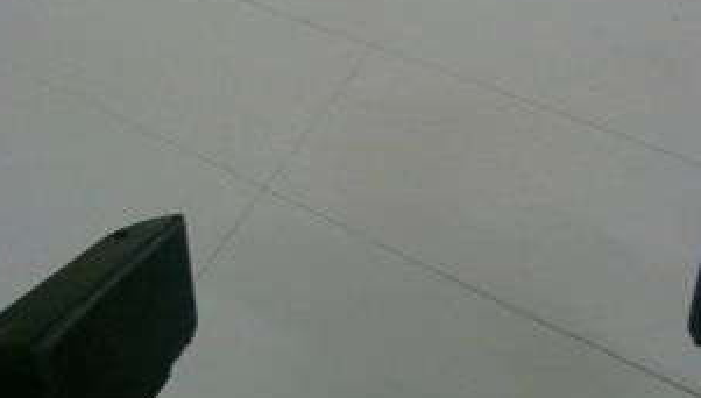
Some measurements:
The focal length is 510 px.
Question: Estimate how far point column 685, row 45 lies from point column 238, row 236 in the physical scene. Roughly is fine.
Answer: ~226 millimeters

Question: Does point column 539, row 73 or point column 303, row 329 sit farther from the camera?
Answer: Point column 539, row 73

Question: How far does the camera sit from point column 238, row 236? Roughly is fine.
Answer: ~211 millimeters

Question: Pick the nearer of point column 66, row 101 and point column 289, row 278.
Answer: Point column 289, row 278

